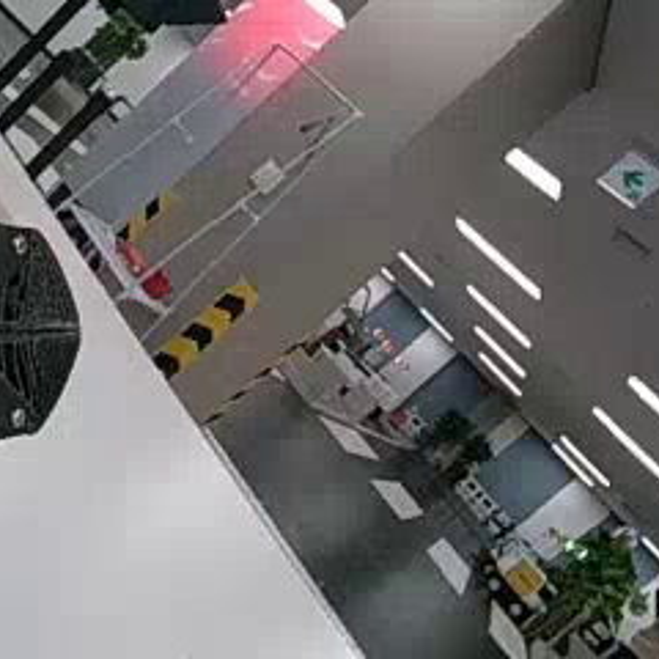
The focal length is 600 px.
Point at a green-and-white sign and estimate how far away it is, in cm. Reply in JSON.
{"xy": [635, 177], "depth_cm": 294.1}
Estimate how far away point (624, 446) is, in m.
8.204
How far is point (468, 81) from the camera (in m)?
2.366
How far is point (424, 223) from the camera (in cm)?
303.0
